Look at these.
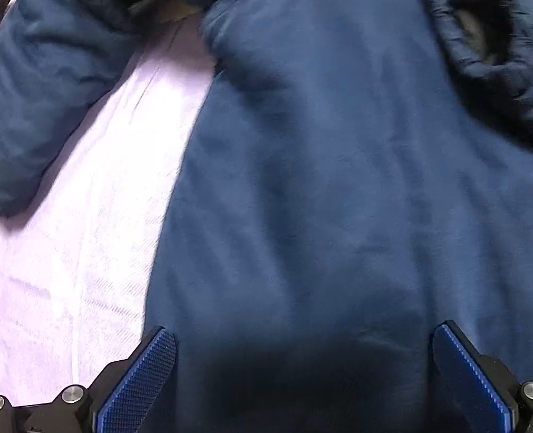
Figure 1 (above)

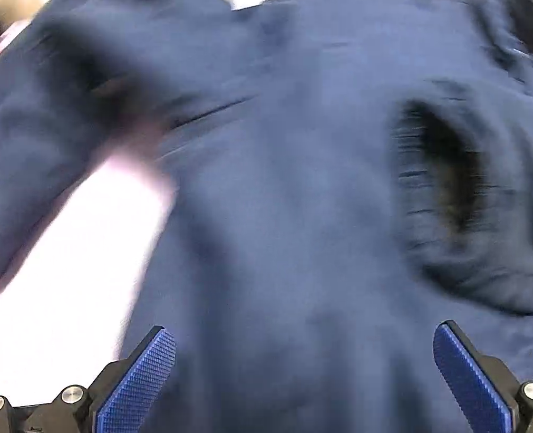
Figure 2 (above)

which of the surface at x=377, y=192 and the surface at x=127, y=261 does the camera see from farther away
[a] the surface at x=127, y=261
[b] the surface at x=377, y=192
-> [a]
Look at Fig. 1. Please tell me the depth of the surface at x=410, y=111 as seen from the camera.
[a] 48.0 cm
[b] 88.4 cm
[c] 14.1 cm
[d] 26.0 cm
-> [c]
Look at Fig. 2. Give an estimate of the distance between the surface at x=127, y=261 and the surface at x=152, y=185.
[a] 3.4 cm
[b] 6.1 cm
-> [b]
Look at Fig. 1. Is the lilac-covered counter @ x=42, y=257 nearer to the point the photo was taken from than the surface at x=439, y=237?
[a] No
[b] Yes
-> [a]
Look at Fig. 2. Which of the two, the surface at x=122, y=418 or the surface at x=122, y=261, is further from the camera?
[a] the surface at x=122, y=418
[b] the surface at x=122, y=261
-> [b]
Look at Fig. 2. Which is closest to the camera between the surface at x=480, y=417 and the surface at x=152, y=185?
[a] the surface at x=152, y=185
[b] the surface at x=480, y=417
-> [b]
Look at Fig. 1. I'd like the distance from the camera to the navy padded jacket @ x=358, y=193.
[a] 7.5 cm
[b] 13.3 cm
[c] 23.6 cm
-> [b]
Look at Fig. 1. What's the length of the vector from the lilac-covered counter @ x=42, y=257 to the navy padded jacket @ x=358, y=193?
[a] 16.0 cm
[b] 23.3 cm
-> [b]
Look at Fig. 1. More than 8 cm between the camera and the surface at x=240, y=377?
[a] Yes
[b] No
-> [a]
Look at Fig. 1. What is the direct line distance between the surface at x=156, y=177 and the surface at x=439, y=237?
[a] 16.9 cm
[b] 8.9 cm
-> [a]
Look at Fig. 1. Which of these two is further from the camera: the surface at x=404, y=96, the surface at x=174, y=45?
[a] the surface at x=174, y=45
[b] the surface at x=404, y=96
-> [a]
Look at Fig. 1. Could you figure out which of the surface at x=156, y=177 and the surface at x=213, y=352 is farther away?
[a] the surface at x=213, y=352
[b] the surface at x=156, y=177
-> [b]
